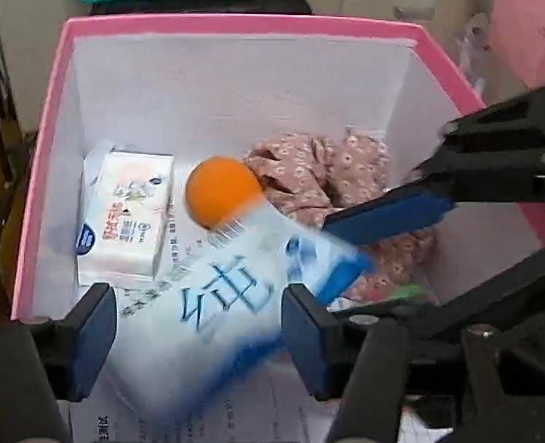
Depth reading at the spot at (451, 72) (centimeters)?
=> 27.1cm
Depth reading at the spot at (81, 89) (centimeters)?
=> 27.9cm
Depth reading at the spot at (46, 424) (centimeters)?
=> 6.5cm
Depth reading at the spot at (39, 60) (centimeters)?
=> 97.1cm
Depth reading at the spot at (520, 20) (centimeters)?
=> 86.8cm
